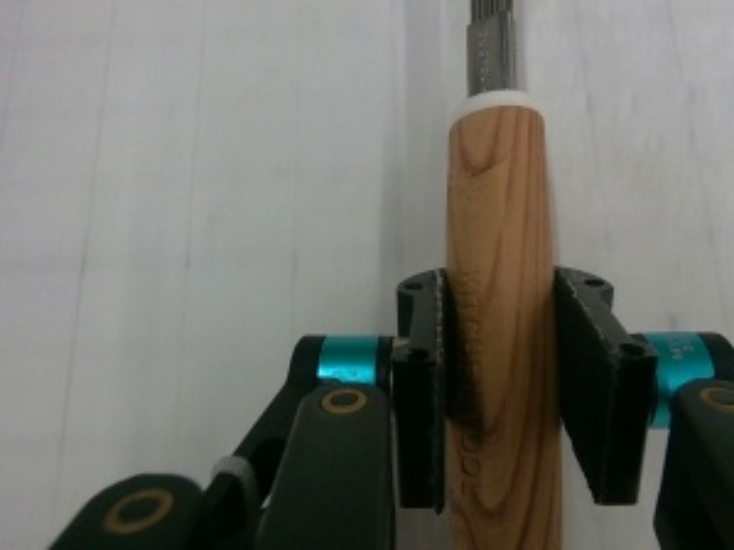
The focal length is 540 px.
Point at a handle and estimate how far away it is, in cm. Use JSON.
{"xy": [504, 418], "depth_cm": 8.0}
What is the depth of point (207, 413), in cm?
11.1
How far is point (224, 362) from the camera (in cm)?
11.4
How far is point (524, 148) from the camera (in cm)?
9.0
